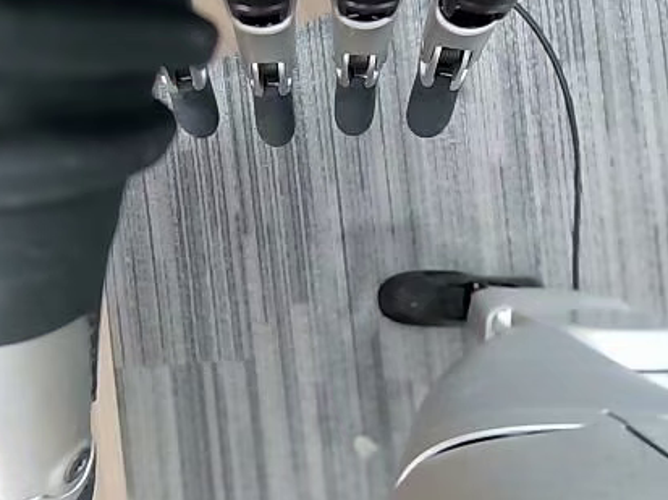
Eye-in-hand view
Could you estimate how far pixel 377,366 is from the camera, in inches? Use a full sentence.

The distance from the camera to pixel 377,366 is 24.7 inches.

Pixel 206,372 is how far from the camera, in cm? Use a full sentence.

From the lens, pixel 206,372 is about 65.7 centimeters away.

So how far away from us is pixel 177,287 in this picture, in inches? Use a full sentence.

Relative to the camera, pixel 177,287 sits at a depth of 26.1 inches.

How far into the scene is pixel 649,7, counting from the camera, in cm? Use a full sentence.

The depth of pixel 649,7 is 57.8 centimeters.

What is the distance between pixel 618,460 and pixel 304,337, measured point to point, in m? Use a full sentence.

The estimated distance from pixel 304,337 to pixel 618,460 is 0.496 meters.

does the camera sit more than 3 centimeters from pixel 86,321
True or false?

True.

